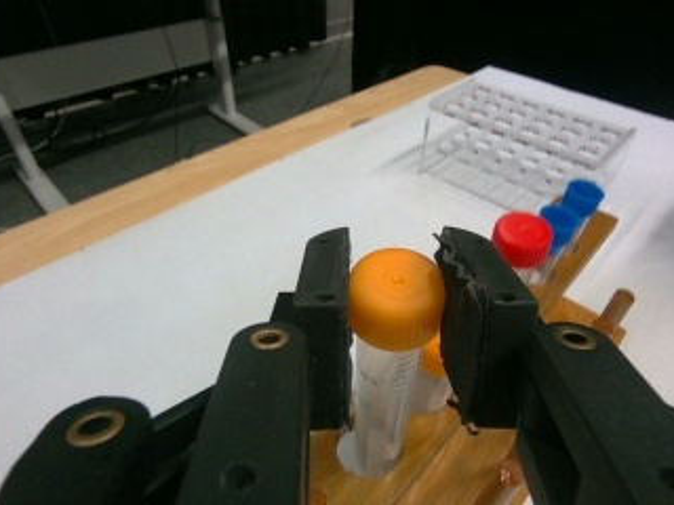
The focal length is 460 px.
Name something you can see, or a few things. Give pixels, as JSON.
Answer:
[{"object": "clear tube", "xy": [382, 405]}]

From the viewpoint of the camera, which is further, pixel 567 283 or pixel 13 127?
pixel 13 127

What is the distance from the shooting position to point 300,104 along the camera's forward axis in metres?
2.11

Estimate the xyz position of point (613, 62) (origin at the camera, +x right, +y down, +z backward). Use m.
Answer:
(0.618, -0.426, -0.993)

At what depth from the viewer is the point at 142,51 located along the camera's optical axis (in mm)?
1635

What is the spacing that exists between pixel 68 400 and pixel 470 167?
371 millimetres

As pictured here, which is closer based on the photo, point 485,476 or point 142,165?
point 485,476

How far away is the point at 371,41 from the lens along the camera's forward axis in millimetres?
1544

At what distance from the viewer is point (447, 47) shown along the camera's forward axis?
1418 millimetres

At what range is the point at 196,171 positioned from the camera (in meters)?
0.49

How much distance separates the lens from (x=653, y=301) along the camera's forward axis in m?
0.32

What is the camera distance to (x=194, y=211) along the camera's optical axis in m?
0.40

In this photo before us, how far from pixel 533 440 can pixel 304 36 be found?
2860mm

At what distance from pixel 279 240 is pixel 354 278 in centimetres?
28.4

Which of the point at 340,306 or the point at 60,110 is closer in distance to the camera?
the point at 340,306

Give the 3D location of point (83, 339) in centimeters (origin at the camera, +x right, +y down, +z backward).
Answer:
(-16.0, 5.5, -29.3)

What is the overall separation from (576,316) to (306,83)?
2224mm

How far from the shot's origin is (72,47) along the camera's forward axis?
148.7cm
